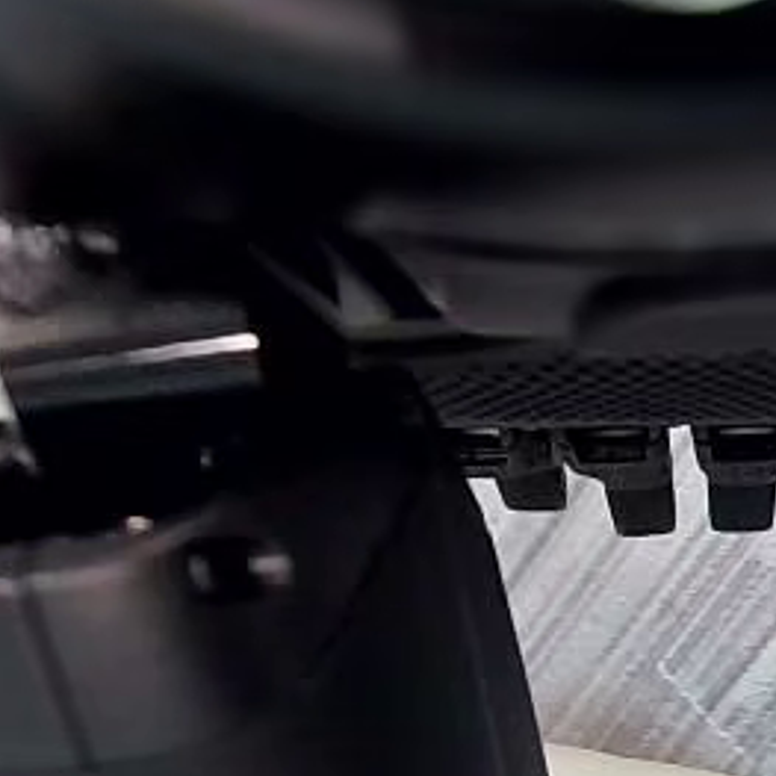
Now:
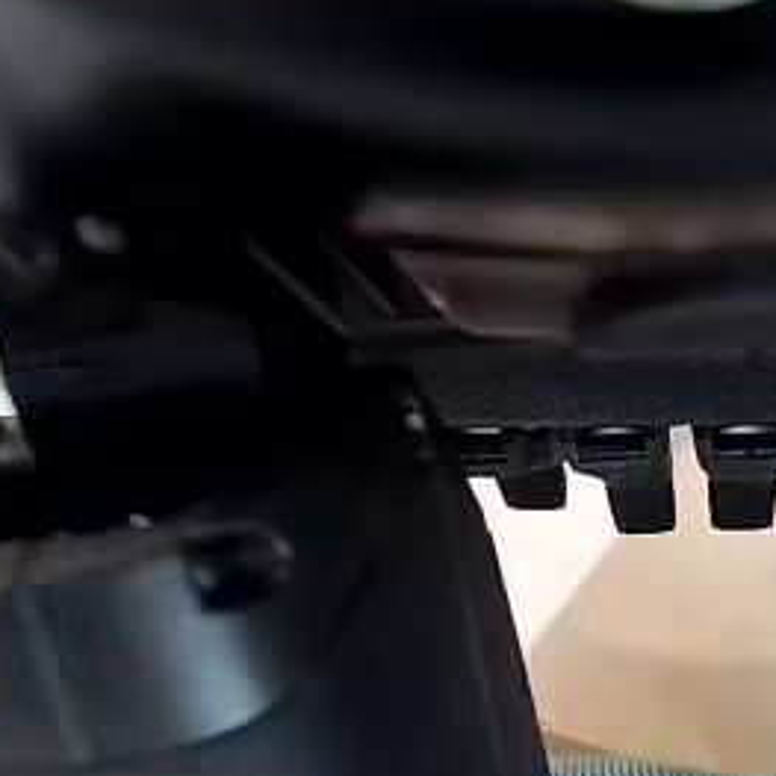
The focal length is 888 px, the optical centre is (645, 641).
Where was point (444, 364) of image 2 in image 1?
on the gripper
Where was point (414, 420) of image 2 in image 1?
on the gripper
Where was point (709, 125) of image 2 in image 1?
on the gripper
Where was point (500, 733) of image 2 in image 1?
on the gripper
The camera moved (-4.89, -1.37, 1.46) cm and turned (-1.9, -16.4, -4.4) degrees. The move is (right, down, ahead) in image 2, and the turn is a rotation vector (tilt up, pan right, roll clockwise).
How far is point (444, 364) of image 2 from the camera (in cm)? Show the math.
Same point in image 1: it moves with the camera, so can't triangulate
Depth ~ 6.5 cm
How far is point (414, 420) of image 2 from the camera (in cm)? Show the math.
Same point in image 1: it moves with the camera, so can't triangulate
Depth ~ 6.4 cm
